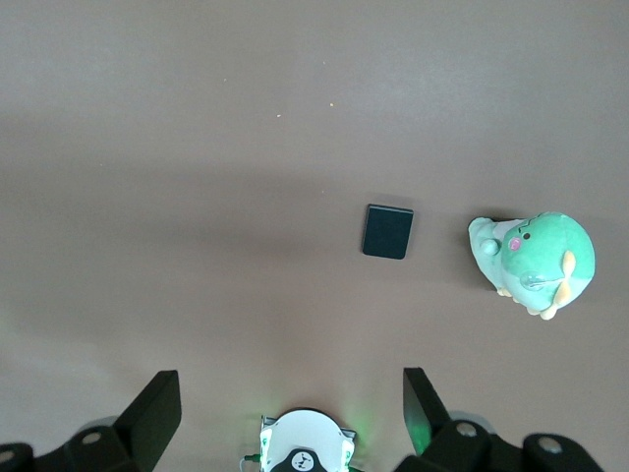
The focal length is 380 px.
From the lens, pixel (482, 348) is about 0.68 m away.
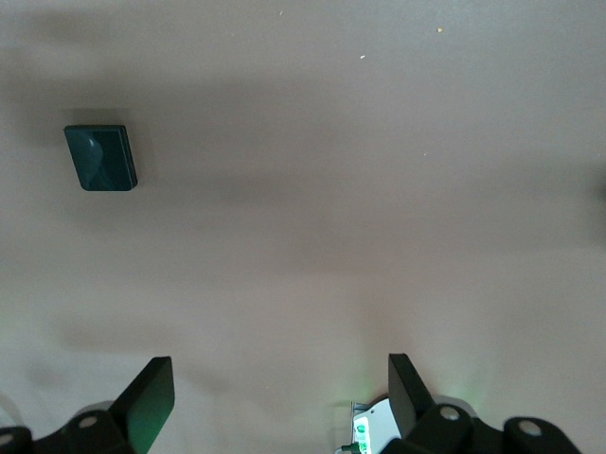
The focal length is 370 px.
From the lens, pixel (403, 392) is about 0.12 m away.
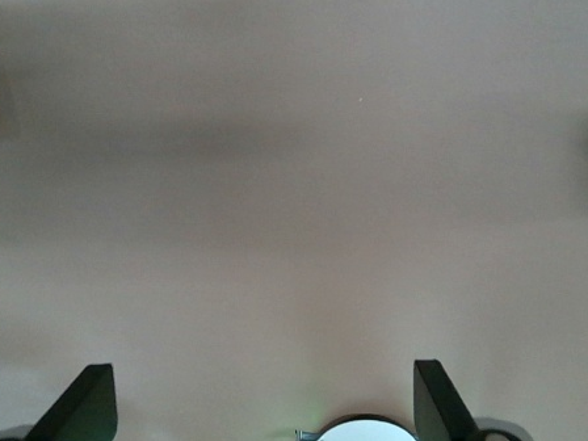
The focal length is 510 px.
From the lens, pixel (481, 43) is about 0.45 m away.
